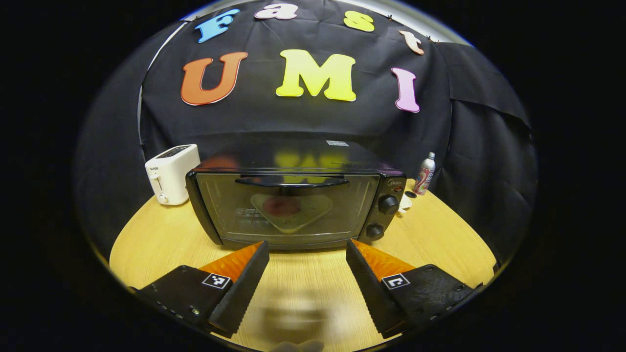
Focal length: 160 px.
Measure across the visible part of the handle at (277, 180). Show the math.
Actual span ~ 14.0 cm
Edges: (235, 179), (348, 182)
Span in pixels = sqrt((348 - 235)**2 + (182 - 179)**2) = 113 px
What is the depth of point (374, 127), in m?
0.611
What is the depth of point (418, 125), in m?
0.626
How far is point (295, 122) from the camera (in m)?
0.565
